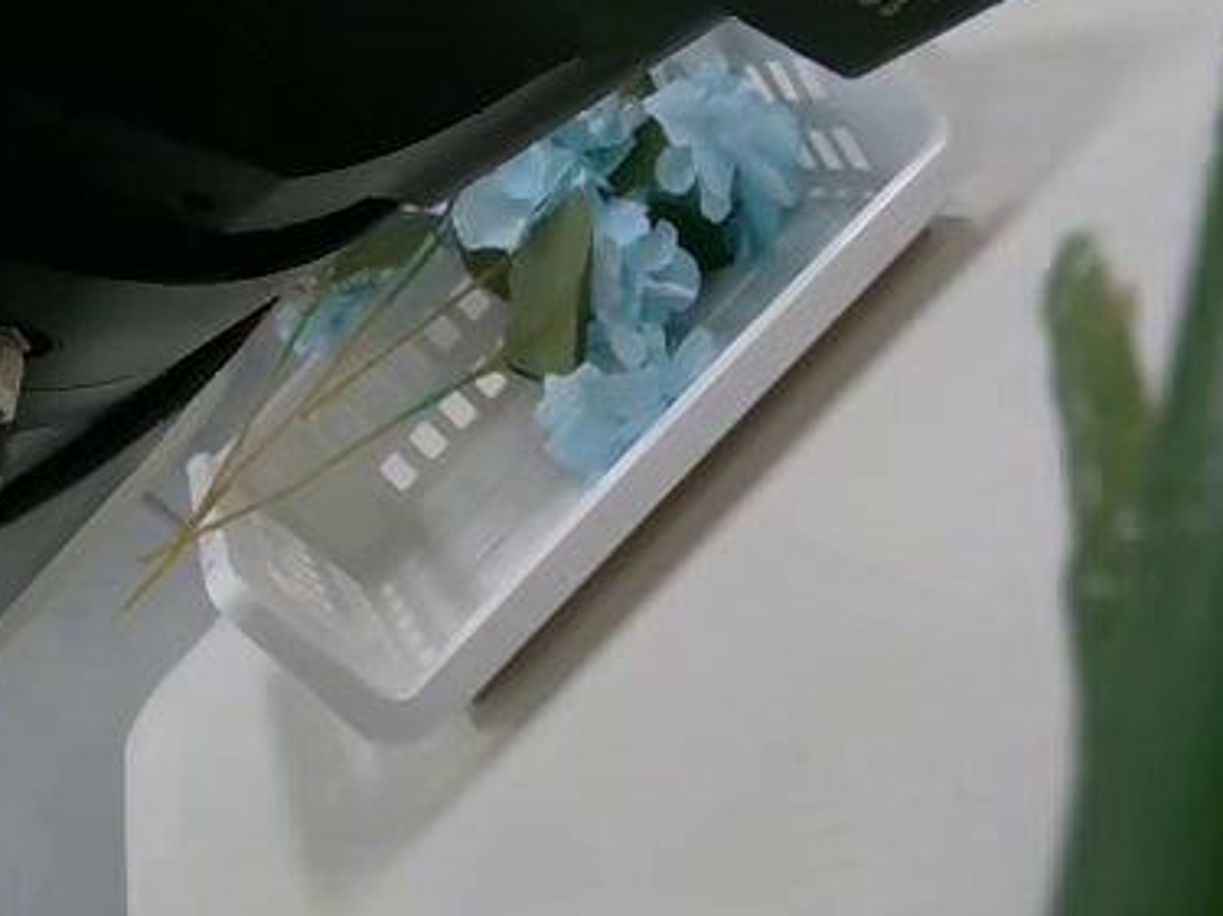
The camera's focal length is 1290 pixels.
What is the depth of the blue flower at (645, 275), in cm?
57.6
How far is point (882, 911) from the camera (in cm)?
32.5
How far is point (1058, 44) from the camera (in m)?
0.59
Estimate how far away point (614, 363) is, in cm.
55.7
